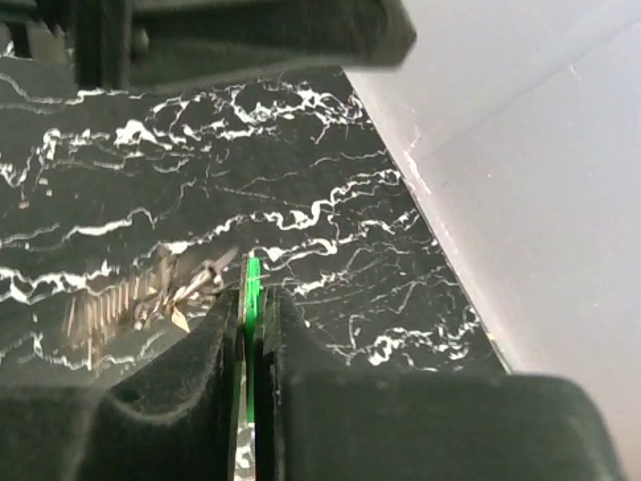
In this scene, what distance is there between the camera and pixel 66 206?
43.7 centimetres

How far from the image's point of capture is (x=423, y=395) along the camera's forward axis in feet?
0.124

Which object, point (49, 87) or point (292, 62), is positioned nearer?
point (292, 62)

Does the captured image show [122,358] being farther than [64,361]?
Yes

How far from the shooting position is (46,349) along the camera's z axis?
0.384m

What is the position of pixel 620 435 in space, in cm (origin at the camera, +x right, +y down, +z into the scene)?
(35.7, 23.3, 64.4)

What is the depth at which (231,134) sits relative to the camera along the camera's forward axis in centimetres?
57.6

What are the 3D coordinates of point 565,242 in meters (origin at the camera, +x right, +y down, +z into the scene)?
(0.286, 0.002, 0.631)

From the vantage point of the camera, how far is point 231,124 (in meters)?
0.581

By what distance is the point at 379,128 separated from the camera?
0.734 m

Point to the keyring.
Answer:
(156, 296)

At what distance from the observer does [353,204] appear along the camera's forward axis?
0.643 meters

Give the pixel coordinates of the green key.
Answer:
(251,275)

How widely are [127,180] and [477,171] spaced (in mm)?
433

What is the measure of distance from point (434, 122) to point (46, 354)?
0.539 meters

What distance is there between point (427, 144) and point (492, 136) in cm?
9.0

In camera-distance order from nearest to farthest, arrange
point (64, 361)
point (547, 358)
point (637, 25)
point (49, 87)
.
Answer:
point (64, 361), point (49, 87), point (637, 25), point (547, 358)

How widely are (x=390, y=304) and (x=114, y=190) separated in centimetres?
33.0

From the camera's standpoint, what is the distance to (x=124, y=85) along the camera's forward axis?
10.9 cm
